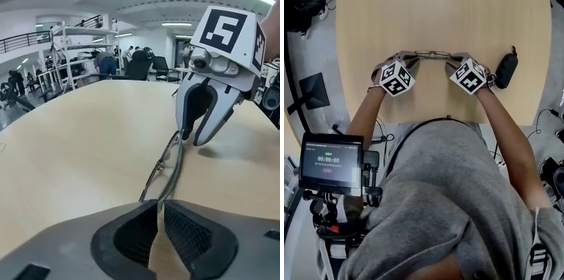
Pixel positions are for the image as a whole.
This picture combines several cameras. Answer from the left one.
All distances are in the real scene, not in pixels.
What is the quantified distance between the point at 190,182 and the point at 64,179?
187 mm

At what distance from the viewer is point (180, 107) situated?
0.612ft

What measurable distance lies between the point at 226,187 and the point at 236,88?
142mm

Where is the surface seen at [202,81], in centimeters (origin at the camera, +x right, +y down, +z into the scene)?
(9.7, -9.5, 15.3)

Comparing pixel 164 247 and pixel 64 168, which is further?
pixel 64 168

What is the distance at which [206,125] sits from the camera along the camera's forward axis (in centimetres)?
14.7

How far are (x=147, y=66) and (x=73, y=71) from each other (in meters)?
2.63

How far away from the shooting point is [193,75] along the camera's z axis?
164mm

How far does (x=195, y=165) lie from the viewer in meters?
0.16

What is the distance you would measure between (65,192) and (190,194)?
0.17 metres

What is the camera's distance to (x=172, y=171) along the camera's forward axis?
16.0 cm

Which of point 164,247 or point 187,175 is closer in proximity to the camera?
point 164,247

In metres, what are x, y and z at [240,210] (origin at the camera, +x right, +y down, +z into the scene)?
(0.122, 0.090, 0.093)

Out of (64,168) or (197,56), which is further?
(64,168)

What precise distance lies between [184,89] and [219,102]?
0.225 feet

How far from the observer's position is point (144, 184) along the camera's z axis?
0.486 ft

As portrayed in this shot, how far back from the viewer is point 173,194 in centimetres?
13.1

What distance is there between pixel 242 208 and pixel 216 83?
18.1cm

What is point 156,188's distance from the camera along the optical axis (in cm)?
14.2

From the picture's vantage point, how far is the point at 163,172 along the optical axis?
161 millimetres

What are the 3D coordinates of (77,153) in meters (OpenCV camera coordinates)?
(-0.118, 0.023, 0.205)
